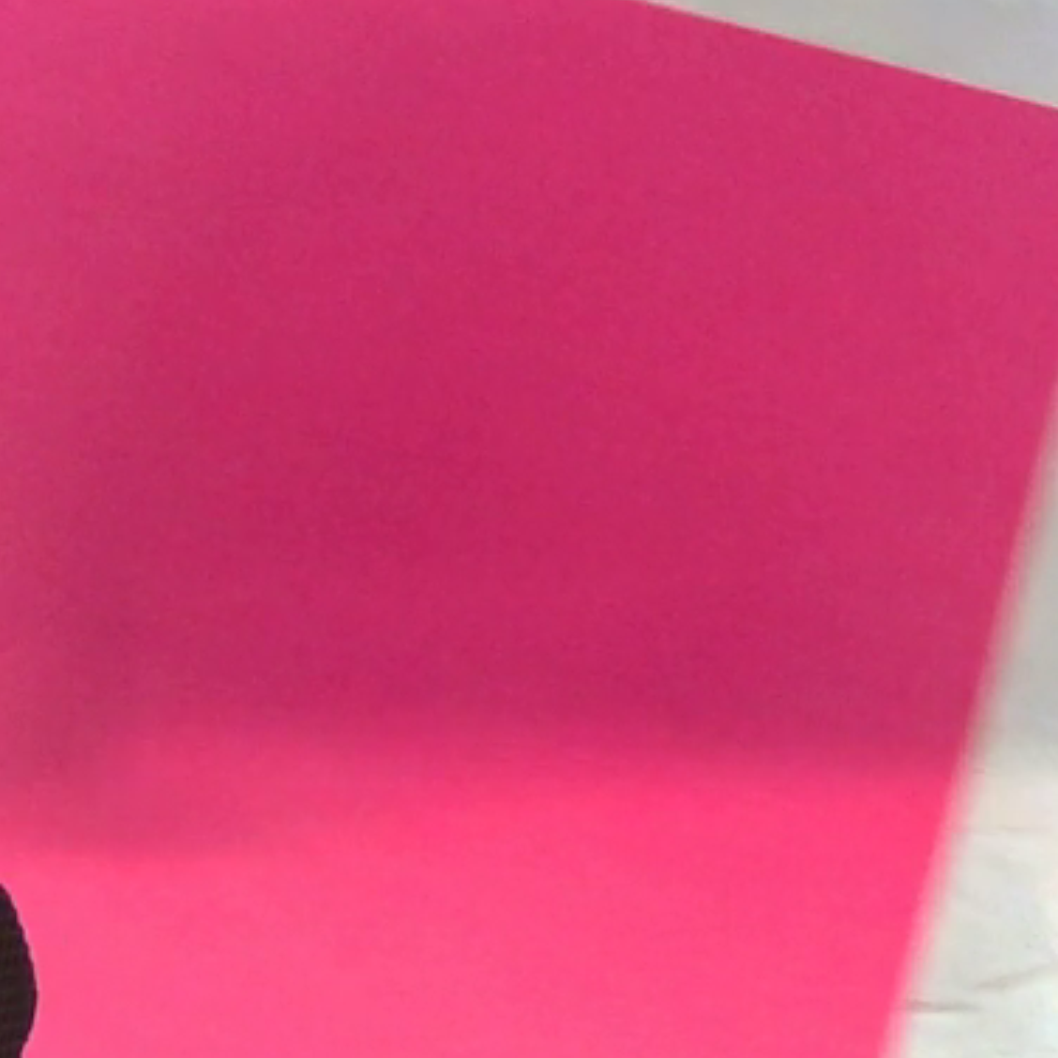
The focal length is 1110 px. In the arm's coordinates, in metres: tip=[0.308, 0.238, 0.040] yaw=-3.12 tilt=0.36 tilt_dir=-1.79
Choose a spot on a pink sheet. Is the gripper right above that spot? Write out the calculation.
Pink sheet: at (347, 448)
Going straight down, the gripper lands at: (536, 812)
Gap right in the image ≈ -0.019 m
Gap up in the image ≈ 0.040 m
Image right, in the arm's axes = (cos(yaw), sin(yaw)) = (cos(-3.12), sin(-3.12)) = (-1.000, -0.022)
Image up, in the arm's axes = (-sin(yaw), cos(yaw)) = (0.022, -1.000)
Move = gap right · image right + gap up · image up = -0.019 · (-1.000, -0.022) + 0.040 · (0.022, -1.000) = (0.020, -0.040) m
Goal = tip + move = (0.308, 0.238) + (0.020, -0.040) = (0.328, 0.198) m
Length of the move = √(0.020² + (-0.040)²) = 0.045 m
Lined up (within 0.02 m)? 0.045 ≥ 0.02, so no
